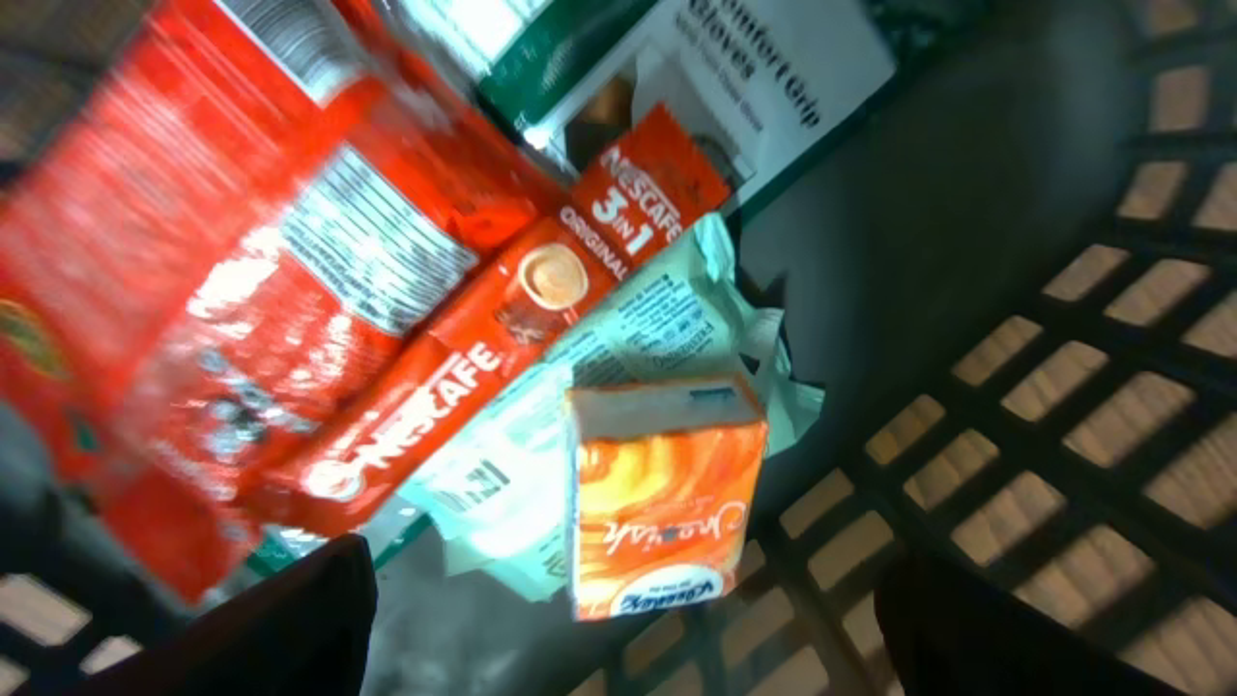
width of the small orange box ... 50 mm
Distance (the orange-and-white packet located at (650, 186), the small orange box located at (671, 435)) ... 65 mm
